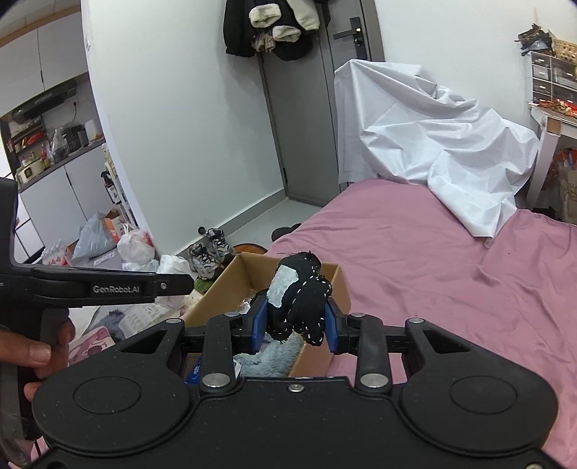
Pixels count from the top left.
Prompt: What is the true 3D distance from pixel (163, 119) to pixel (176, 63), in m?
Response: about 0.305 m

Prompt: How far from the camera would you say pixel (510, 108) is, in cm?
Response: about 67.0 cm

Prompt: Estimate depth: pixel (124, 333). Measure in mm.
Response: about 942 mm

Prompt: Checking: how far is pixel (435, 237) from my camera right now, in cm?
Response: about 46.4 cm

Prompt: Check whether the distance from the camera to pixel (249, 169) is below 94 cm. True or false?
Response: false

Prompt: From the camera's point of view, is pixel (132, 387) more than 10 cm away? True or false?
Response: false

